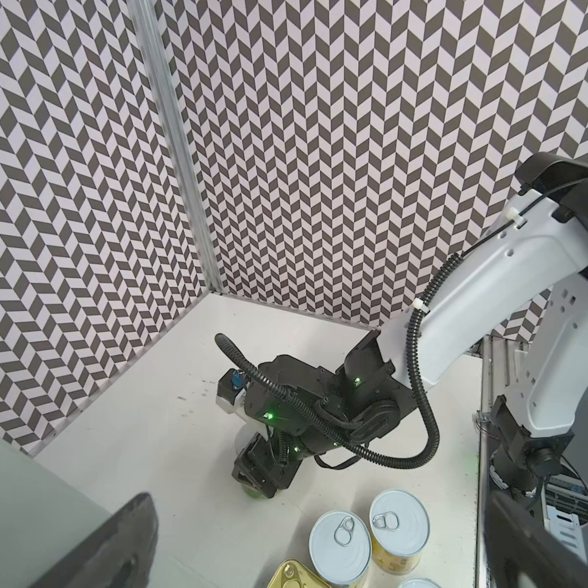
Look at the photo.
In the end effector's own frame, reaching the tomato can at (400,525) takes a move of 4.2 in to the right, 12.1 in down and 7.8 in forward.
